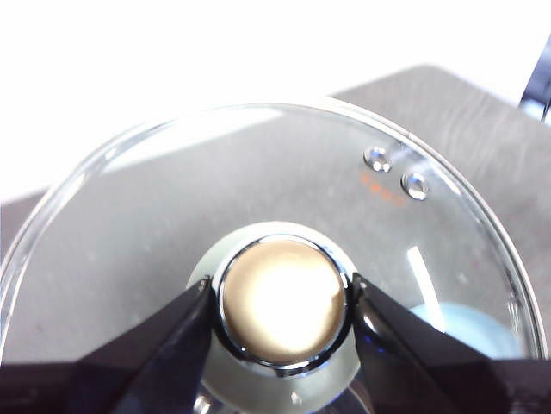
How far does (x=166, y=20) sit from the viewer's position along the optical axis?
0.661m

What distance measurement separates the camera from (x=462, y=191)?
9.98 inches

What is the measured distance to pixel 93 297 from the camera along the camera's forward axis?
1.875 feet

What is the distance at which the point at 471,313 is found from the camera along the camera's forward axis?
0.538 meters

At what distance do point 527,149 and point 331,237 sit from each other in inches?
19.84

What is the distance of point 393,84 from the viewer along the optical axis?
3.501 feet

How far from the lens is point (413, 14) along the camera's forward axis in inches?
39.35

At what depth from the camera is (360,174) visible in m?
0.774

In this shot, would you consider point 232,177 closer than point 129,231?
No

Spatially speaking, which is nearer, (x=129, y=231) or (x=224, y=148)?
(x=129, y=231)

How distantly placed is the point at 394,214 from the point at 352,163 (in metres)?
0.159

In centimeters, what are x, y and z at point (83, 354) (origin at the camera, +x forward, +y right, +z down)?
(51.0, -25.7, 19.1)

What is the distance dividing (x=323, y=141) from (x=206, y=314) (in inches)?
30.53

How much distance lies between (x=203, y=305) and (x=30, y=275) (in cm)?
61.1

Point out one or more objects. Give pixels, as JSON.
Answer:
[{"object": "glass lid", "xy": [259, 165]}]

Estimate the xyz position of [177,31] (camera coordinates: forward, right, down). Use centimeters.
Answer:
(68.3, -18.1, -30.6)

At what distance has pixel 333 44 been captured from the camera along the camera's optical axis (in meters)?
0.913

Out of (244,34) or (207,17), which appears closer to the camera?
(207,17)
